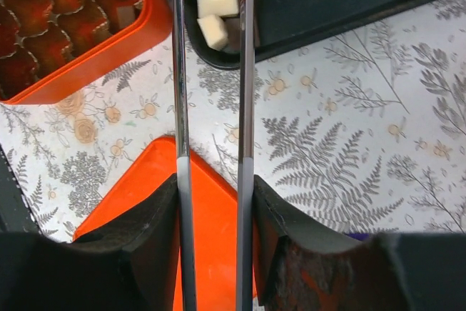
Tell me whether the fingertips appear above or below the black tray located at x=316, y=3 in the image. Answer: In the image, the fingertips are below the black tray located at x=316, y=3.
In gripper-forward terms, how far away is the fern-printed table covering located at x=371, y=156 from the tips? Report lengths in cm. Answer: Close to 8.7 centimeters.
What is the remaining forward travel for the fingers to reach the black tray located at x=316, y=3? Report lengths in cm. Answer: The black tray located at x=316, y=3 is 18.7 centimeters ahead.
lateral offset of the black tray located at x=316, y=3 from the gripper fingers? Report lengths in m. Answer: 0.088 meters to the right.
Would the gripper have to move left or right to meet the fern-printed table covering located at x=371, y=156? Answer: Should be right.
